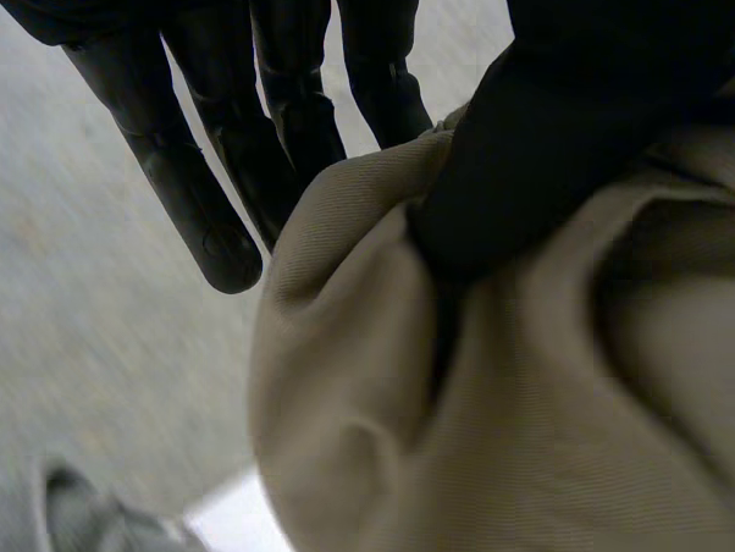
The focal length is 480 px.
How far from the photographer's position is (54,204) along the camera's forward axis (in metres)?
0.573

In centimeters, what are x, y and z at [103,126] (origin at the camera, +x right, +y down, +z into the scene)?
(-33.3, -18.9, 59.8)

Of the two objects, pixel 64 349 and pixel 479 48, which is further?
pixel 479 48

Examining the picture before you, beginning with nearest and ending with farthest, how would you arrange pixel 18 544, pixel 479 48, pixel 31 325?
1. pixel 18 544
2. pixel 31 325
3. pixel 479 48

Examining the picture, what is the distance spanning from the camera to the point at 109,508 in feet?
0.985

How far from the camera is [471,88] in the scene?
2.654 feet

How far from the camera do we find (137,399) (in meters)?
0.594

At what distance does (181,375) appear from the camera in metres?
0.615

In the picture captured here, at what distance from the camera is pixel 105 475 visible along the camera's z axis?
57.6 centimetres

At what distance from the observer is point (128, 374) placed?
0.592 meters

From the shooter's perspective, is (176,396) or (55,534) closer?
(55,534)

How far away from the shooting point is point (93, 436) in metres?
0.574

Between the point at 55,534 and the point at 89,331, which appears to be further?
the point at 89,331

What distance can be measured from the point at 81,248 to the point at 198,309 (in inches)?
6.22

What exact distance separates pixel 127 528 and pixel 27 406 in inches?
13.11

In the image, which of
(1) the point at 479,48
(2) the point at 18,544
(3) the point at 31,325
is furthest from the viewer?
(1) the point at 479,48

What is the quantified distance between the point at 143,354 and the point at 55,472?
314mm

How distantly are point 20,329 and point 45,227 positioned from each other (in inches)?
4.87

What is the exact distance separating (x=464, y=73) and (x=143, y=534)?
0.774m

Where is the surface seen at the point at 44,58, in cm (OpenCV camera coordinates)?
(-39.4, -26.6, 57.7)

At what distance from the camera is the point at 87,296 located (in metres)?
0.580

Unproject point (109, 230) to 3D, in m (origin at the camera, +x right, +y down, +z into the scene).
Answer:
(-0.324, -0.057, 0.594)

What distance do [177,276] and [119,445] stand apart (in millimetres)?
221
